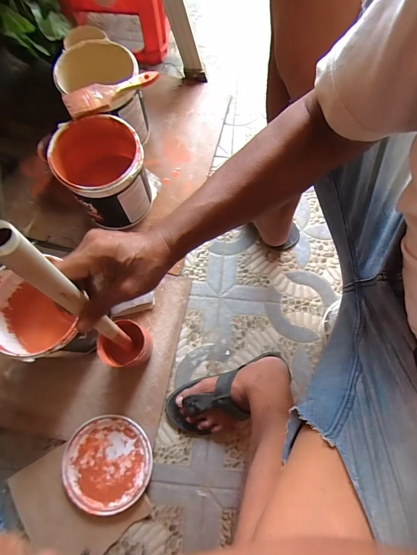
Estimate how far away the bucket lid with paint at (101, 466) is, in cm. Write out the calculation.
Endpoints: (107, 415), (107, 516)
Physical span ~ 20.6 cm
Span in pixels = 516 - 415 = 101 px
Focal length ~ 300 px
Distance = focal length * physical span / span in pixels = 300 * 20.6 / 101 = 61.2 cm
